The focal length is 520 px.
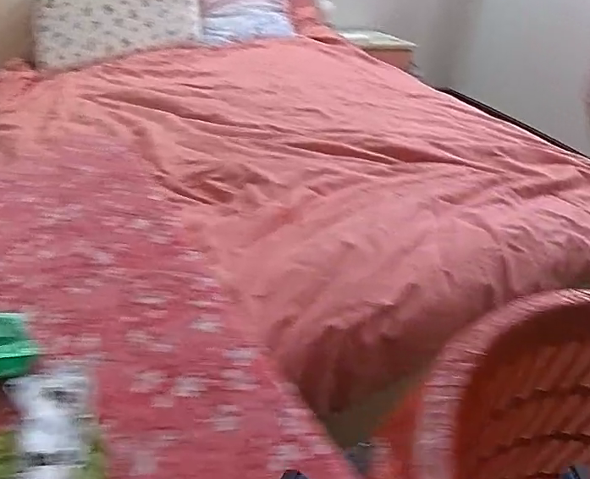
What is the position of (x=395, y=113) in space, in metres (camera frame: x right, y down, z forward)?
(0.256, -0.346, 1.382)

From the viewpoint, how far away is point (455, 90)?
3.145m

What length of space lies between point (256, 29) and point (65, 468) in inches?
86.12

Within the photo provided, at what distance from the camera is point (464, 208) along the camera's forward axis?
2.868 ft

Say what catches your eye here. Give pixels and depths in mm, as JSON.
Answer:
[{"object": "black-and-white wrapper", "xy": [51, 474], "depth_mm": 158}]

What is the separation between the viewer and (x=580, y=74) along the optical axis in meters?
2.342

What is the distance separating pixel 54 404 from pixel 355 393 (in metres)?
0.511

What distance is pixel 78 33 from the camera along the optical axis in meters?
1.816

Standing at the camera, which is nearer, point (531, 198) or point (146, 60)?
point (531, 198)

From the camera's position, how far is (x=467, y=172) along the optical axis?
41.34 inches

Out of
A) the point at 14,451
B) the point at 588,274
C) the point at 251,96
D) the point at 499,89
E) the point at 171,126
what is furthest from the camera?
the point at 499,89

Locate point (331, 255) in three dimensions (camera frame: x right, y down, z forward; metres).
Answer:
(0.051, 0.022, 0.728)

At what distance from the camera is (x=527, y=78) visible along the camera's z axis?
2.649 m

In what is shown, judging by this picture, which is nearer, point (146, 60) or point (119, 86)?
point (119, 86)

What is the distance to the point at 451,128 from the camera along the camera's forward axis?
1.309m

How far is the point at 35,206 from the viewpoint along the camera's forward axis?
36.8 cm

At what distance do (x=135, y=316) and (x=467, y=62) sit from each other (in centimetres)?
317.5

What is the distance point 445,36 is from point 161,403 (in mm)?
3214
